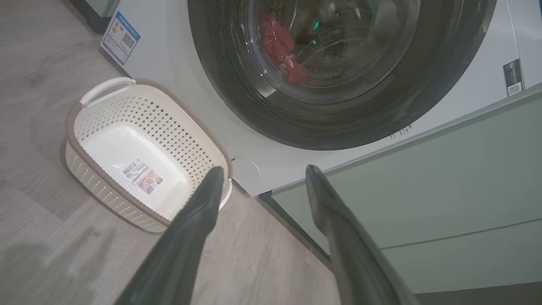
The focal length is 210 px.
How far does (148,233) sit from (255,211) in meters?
0.39

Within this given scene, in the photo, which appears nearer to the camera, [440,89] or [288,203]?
[440,89]

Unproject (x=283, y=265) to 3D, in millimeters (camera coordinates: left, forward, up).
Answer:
(-48, 810, -412)

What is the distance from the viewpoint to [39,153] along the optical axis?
1.269 ft

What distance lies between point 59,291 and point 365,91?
69.5cm

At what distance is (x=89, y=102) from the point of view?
358 millimetres

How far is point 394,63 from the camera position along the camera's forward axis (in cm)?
40.1

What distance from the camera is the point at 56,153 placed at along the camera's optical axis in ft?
1.33

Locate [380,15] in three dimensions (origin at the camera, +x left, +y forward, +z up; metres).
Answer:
(-0.210, 0.390, 0.280)

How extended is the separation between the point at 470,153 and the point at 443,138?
0.09 metres

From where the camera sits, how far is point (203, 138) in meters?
0.55

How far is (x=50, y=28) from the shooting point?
1.577 feet

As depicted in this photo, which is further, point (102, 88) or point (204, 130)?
point (204, 130)

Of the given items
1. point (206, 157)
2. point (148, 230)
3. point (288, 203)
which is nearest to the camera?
point (148, 230)

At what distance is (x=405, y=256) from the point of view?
80.7 cm

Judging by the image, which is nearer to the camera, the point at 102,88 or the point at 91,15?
the point at 102,88

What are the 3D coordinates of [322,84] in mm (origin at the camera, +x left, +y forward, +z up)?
(-125, 507, 185)

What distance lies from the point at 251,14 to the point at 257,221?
64.8 cm

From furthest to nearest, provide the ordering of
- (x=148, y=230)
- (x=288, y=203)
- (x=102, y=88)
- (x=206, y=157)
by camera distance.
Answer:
1. (x=288, y=203)
2. (x=206, y=157)
3. (x=148, y=230)
4. (x=102, y=88)

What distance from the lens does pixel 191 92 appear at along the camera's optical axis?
0.55 m

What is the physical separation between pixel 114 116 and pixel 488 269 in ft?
4.41

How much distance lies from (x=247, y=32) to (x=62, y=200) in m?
0.51

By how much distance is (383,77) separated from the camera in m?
0.42
